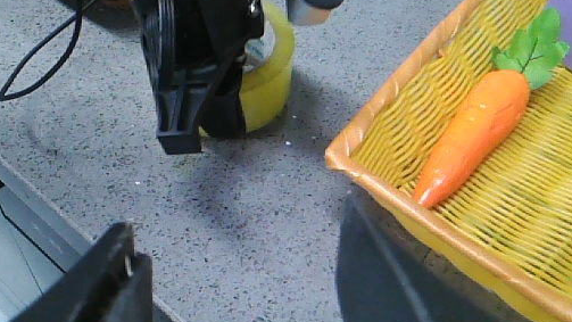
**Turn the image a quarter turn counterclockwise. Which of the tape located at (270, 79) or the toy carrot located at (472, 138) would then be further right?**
the toy carrot

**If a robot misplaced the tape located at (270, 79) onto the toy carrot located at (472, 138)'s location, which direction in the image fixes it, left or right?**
left

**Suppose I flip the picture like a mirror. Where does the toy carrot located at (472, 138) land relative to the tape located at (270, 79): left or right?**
left

